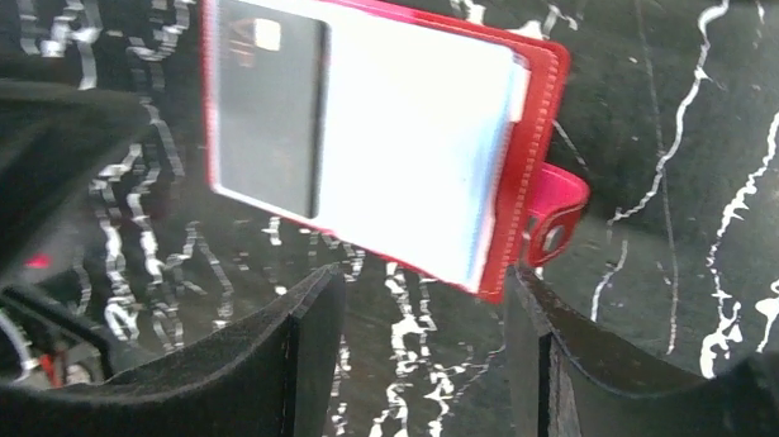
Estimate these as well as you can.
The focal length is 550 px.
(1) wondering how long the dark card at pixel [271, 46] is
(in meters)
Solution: 0.08 m or so.
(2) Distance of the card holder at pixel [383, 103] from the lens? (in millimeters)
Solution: 209 mm or so.
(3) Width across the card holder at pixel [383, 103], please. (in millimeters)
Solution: Just about 99 mm.
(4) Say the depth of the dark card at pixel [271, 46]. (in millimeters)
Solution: Estimated at 221 mm.
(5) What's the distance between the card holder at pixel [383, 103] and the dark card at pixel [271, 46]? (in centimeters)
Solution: Around 5 cm, point to point.
